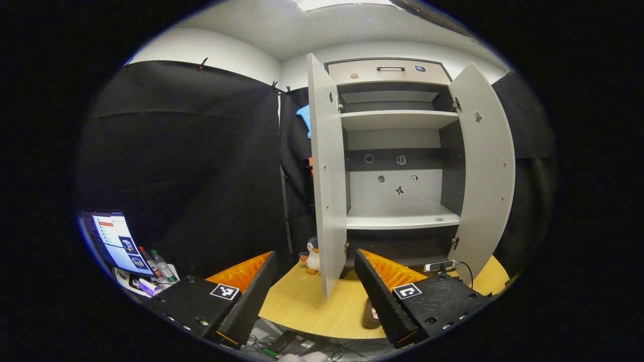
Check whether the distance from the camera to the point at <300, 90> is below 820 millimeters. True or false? false
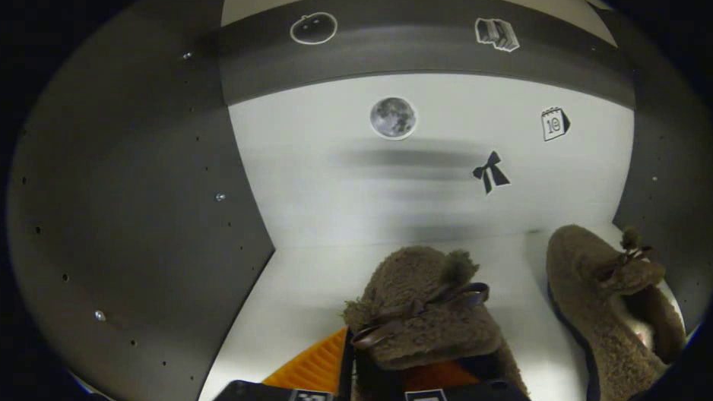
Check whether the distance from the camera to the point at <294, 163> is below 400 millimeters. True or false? true
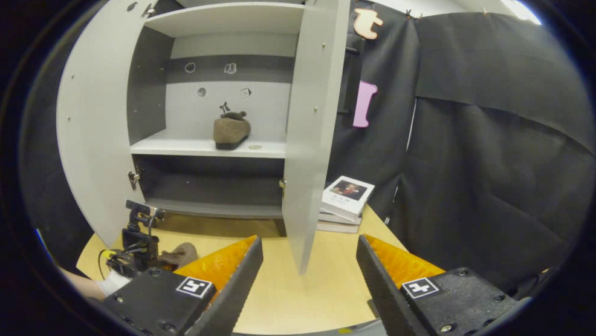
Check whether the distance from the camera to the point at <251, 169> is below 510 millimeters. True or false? false
